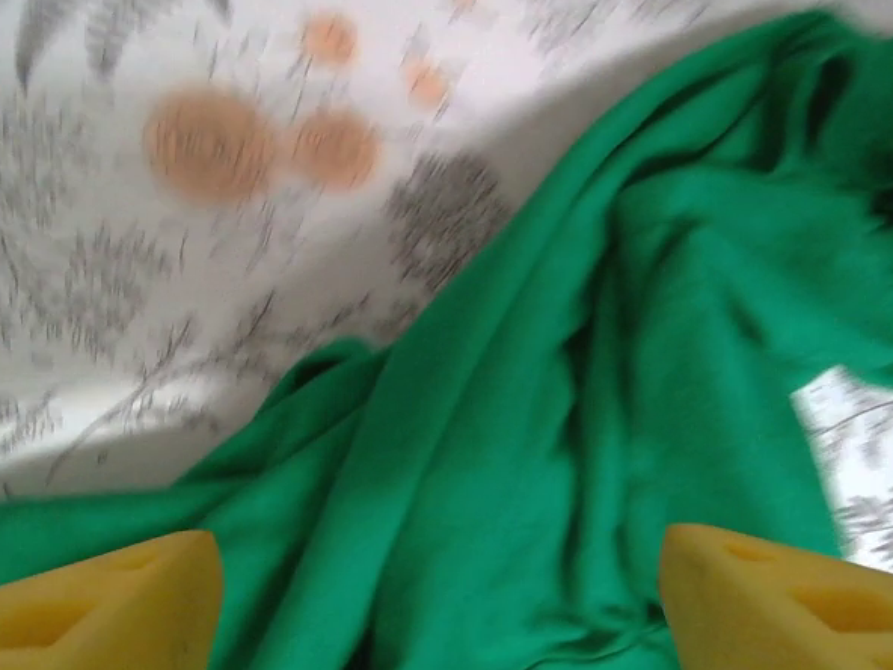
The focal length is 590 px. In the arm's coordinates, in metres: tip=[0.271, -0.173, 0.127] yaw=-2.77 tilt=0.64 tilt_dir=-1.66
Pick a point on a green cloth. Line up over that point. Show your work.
Green cloth: pixel (442, 507)
Spot straight below the gripper: (372, 503)
Gap right in the picture ≈ 0.019 m
Gap up in the picture ≈ -0.002 m
Picture right, in the arm's axes = (cos(yaw), sin(yaw)) = (cos(-2.77), sin(-2.77)) = (-0.932, -0.363)
Picture up, in the arm's axes = (-sin(yaw), cos(yaw)) = (0.363, -0.932)
Move = gap right * picture right + gap up * picture up = 0.019 * (-0.932, -0.363) + (-0.002) * (0.363, -0.932) = (-0.018, -0.005) m
Goal = tip + move = (0.271, -0.173) + (-0.018, -0.005) = (0.253, -0.178) m
Length of the move = sqrt((-0.018)^2 + (-0.005)^2) = 0.019 m
Already lined up (within 0.02 m)? 0.019 < 0.02, so yes
